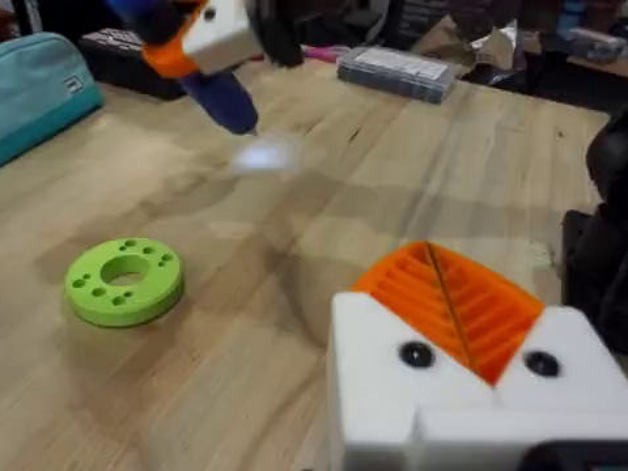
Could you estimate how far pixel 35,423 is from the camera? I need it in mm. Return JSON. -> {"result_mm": 295}
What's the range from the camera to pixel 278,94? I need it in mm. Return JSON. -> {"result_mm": 760}
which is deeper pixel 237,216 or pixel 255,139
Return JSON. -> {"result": "pixel 255,139"}
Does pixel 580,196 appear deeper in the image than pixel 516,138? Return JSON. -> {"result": false}
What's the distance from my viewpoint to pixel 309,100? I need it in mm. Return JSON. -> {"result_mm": 757}
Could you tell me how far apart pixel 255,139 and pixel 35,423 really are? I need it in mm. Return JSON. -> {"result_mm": 428}
